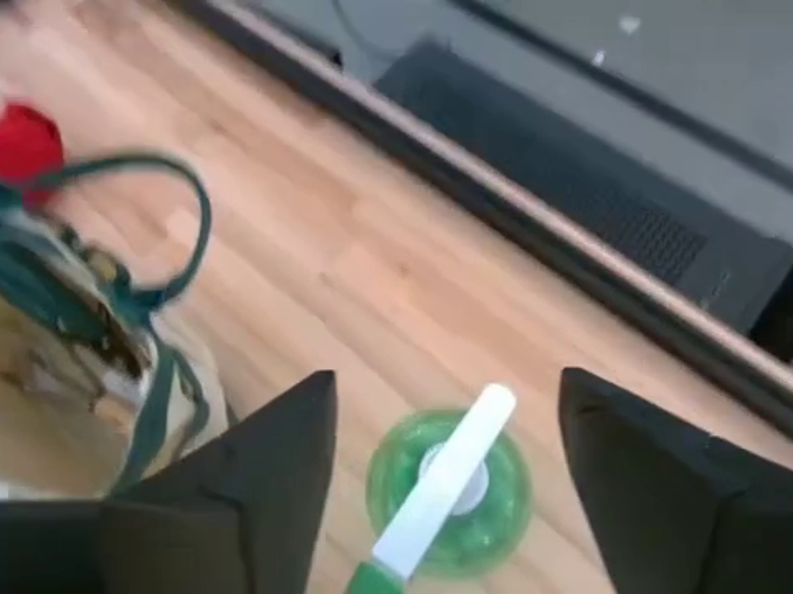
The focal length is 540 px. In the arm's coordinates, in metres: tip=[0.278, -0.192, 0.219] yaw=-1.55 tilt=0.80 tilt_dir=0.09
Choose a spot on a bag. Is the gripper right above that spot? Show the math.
Bag: pixel (47, 373)
Spot straight below the gripper: (449, 454)
Offset right in the image ≈ -0.262 m
Offset up in the image ≈ 0.075 m
Image right, in the arm's axes = (cos(yaw), sin(yaw)) = (cos(-1.55), sin(-1.55)) = (0.021, -1.000)
Image up, in the arm's axes = (-sin(yaw), cos(yaw)) = (1.000, 0.021)
Move = offset right × image right + offset up × image up = -0.262 × (0.021, -1.000) + 0.075 × (1.000, 0.021) = (0.069, 0.264) m
Target = tip + move = (0.278, -0.192) + (0.069, 0.264) = (0.347, 0.072) m
Distance to move = √(0.069² + 0.264²) = 0.273 m
Lined up (within 0.02 m)? 0.273 ≥ 0.02, so no
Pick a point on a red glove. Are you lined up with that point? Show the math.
Red glove: pixel (14, 149)
Spot straight below the gripper: (449, 454)
Offset right in the image ≈ -0.305 m
Offset up in the image ≈ 0.232 m
Image right, in the arm's axes = (cos(yaw), sin(yaw)) = (cos(-1.55), sin(-1.55)) = (0.021, -1.000)
Image up, in the arm's axes = (-sin(yaw), cos(yaw)) = (1.000, 0.021)
Move = offset right × image right + offset up × image up = -0.305 × (0.021, -1.000) + 0.232 × (1.000, 0.021) = (0.226, 0.310) m
Target = tip + move = (0.278, -0.192) + (0.226, 0.310) = (0.504, 0.118) m
Distance to move = √(0.226² + 0.310²) = 0.384 m
Lined up (within 0.02 m)? 0.384 ≥ 0.02, so no
